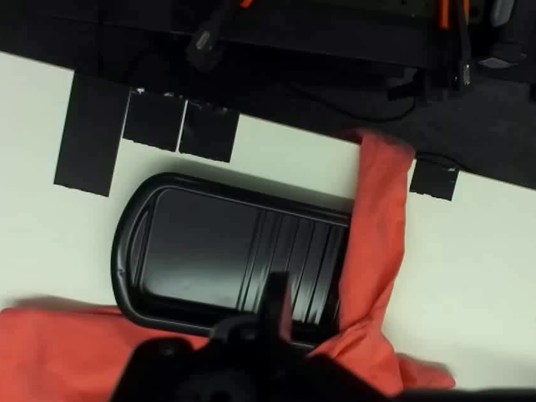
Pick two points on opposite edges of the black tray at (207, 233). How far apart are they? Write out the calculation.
Actual size: about 22.8 cm
Edge pixels: (113, 243), (339, 278)
Size in pixels = sqrt((339 - 113)^2 + (278 - 243)^2) = 229 px
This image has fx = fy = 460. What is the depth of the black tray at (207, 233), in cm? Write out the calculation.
Distance from the camera = focal length * actual size / size in pixels = 460 * 22.8 / 229 = 45.8 cm
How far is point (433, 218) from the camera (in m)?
0.507
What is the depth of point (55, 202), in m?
0.449
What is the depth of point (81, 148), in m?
0.442
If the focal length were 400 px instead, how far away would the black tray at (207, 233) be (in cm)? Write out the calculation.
Distance from the camera = focal length * actual size / size in pixels = 400 * 22.8 / 229 = 39.8 cm
